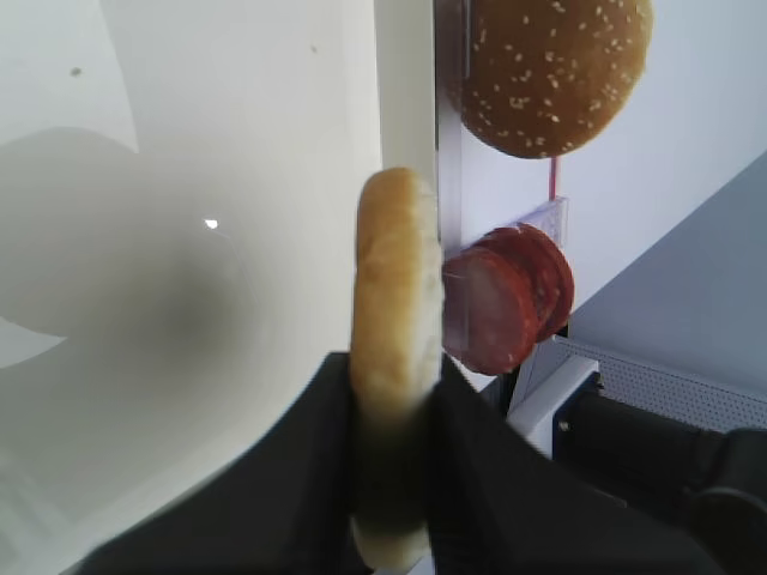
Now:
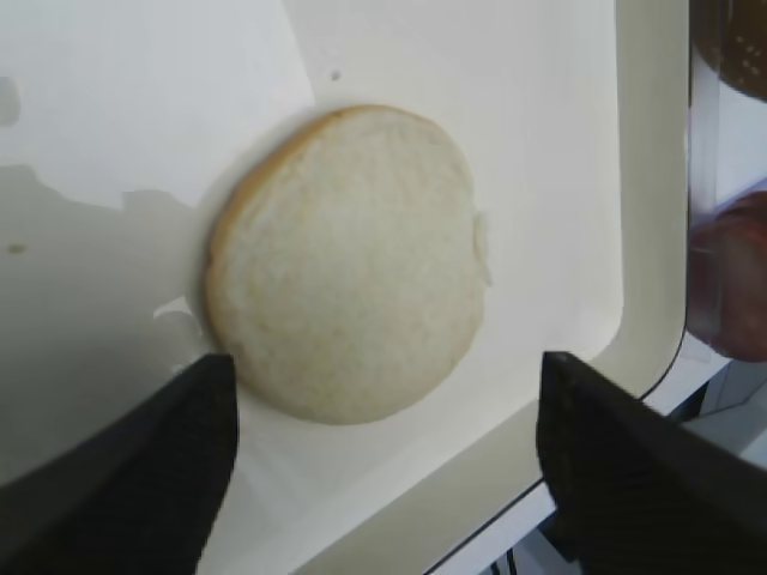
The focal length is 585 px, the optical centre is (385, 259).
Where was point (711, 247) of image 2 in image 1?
[459, 273]
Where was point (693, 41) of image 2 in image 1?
[437, 93]
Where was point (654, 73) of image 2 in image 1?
[408, 117]
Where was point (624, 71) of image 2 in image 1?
[385, 113]
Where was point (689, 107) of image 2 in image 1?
[436, 149]
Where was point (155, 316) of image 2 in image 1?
out of view
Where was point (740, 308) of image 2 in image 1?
[482, 327]
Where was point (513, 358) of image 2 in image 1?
[279, 373]
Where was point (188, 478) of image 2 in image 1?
on the gripper
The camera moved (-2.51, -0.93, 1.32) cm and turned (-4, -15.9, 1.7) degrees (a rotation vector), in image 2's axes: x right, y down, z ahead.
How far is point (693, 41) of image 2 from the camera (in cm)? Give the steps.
Match in image 1: (437, 93)
Lens distortion: small
Corrected for the turn = (437, 93) rotated by (4, 15.9, -1.7) degrees = (607, 31)
Parallax in x = 607 − 693 = -86 px
Pixels from centre = 607 − 385 = 222 px
Depth = (focal length × move right − pixels from centre × move ahead) / parallax = (585 × (-2.51) − 222 × 1.32) / (-86) = (-1468.35 − 293.04) / (-86) = -1761.39 / (-86) = 20.5 cm
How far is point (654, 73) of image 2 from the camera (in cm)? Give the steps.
Match in image 1: (408, 117)
Lens distortion: small
Corrected for the turn = (408, 117) rotated by (4, 15.9, -1.7) degrees = (574, 61)
Parallax in x = 574 − 654 = -80 px
Pixels from centre = 574 − 385 = 189 px
Depth = (focal length × move right − pixels from centre × move ahead) / parallax = (585 × (-2.51) − 189 × 1.32) / (-80) = (-1468.35 − 249.48) / (-80) = -1717.83 / (-80) = 21.5 cm
